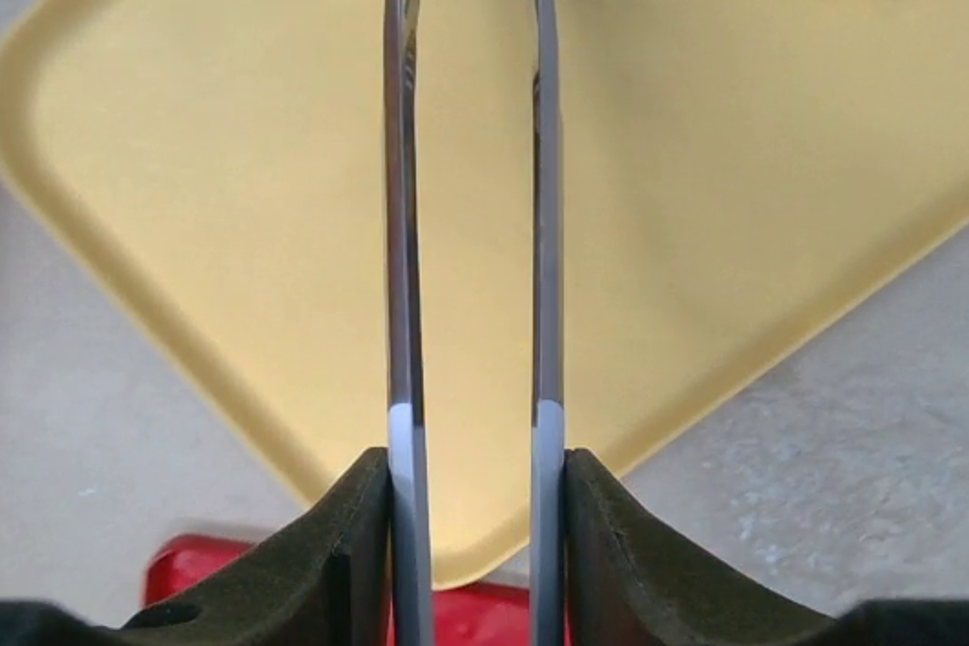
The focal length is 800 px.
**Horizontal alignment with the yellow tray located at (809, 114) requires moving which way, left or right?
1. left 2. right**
2

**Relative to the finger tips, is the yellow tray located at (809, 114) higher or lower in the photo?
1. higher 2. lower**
1

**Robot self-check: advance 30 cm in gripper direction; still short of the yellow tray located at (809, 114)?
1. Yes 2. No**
2

